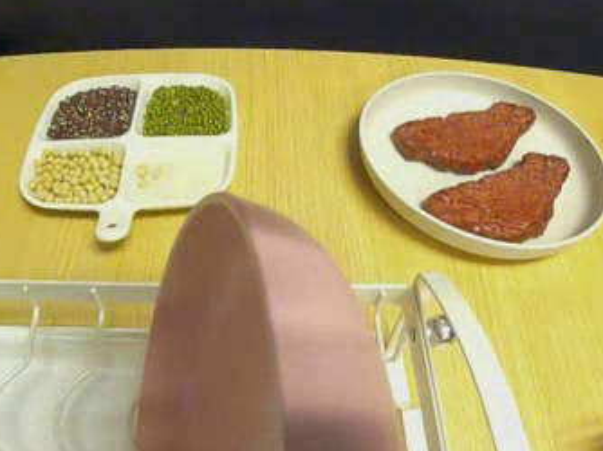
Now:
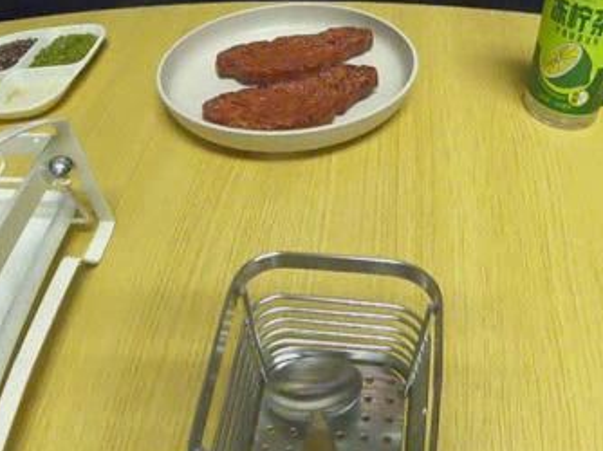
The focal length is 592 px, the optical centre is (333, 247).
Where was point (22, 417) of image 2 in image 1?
out of view
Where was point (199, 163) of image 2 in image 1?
[449, 272]
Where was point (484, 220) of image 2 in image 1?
out of view
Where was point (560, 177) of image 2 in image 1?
out of view
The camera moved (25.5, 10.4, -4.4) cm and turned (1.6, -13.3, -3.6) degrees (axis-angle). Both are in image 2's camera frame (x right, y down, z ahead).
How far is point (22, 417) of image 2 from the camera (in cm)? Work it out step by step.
Same point in image 1: out of view, so can't triangulate
Depth by eye ≈ 27.5 cm
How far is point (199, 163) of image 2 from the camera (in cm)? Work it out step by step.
Same point in image 1: (449, 272)
Lens distortion: too large to triangulate
Depth by eye ≈ 40.3 cm
